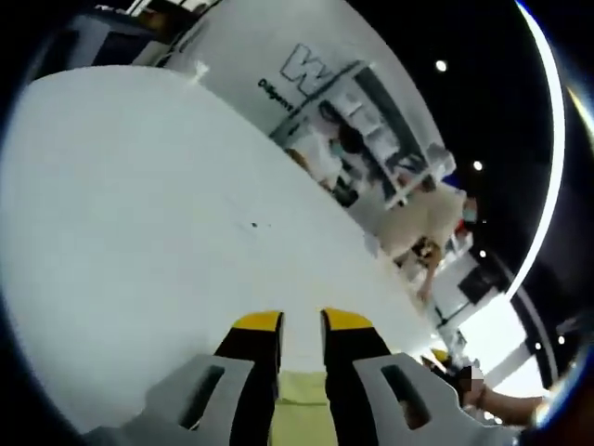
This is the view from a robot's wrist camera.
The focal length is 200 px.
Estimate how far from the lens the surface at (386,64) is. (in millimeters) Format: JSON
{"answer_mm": 1776}
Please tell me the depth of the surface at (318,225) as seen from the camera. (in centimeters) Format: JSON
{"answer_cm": 52.1}
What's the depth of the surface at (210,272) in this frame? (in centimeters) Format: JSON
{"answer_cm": 17.1}
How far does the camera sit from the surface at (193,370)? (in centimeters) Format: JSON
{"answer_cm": 4.7}
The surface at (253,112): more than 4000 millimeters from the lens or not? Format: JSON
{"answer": false}
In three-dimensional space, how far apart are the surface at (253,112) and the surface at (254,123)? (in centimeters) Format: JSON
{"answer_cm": 13.4}
